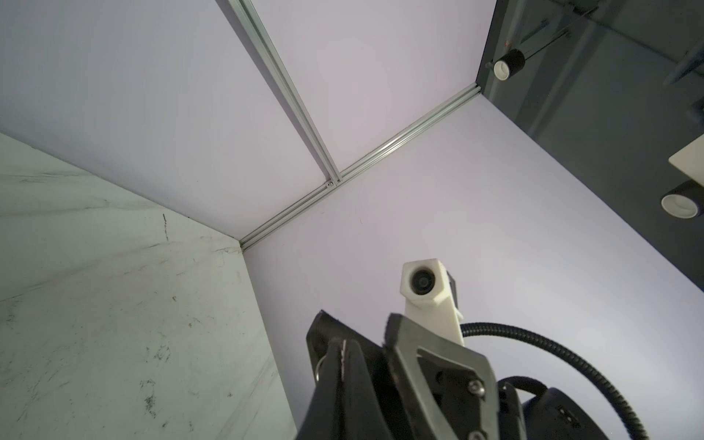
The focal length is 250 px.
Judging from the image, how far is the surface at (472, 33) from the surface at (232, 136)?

approx 66.8 centimetres

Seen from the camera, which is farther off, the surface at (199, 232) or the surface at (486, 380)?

The surface at (199, 232) sits farther back.

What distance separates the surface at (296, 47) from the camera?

Roughly 47.2 centimetres from the viewpoint.

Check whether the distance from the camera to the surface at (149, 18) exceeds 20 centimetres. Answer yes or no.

Yes.

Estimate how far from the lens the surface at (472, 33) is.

Estimated at 66.0 centimetres.

